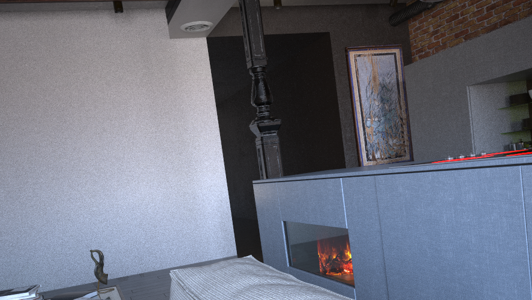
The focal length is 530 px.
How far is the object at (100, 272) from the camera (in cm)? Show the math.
Edges: (90, 249), (98, 295)
Physical size: about 23.1 cm
Apparent size = sqrt((98 - 90)^2 + (295 - 249)^2) = 47 px
Distance from the camera = focal length * physical size / apparent size = 530 * 23.1 / 47 = 260.5 cm
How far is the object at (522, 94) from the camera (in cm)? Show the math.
Edges: (508, 95), (529, 95)
Physical size: about 18.8 cm
Apparent size = 529 - 508 = 21 px
Distance from the camera = focal length * physical size / apparent size = 530 * 18.8 / 21 = 474.5 cm
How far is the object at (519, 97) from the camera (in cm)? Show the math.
Edges: (508, 97), (529, 97)
Physical size: about 19.6 cm
Apparent size = 529 - 508 = 21 px
Distance from the camera = focal length * physical size / apparent size = 530 * 19.6 / 21 = 494.7 cm
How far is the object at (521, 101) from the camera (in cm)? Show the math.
Edges: (509, 100), (531, 99)
Physical size: about 20.3 cm
Apparent size = sqrt((531 - 509)^2 + (100 - 99)^2) = 22 px
Distance from the camera = focal length * physical size / apparent size = 530 * 20.3 / 22 = 489.0 cm
